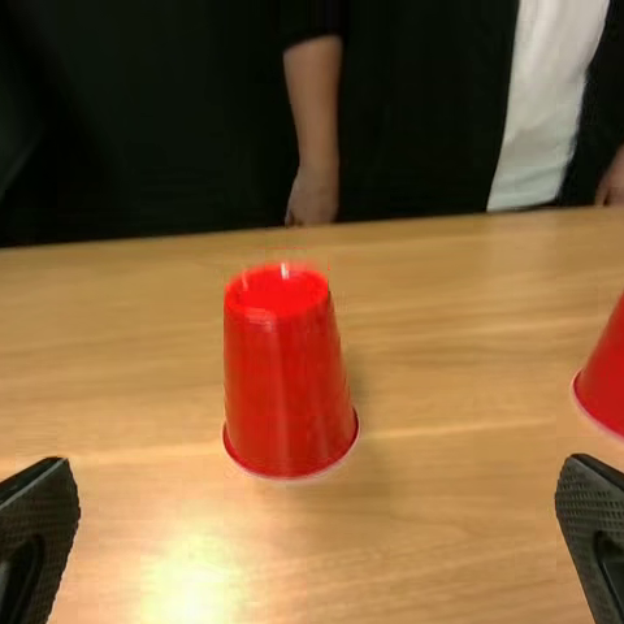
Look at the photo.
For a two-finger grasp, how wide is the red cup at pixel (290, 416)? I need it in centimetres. approx. 7.3 cm
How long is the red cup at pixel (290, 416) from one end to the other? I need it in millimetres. approx. 134 mm
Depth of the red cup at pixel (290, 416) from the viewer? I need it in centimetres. approx. 30.4 cm
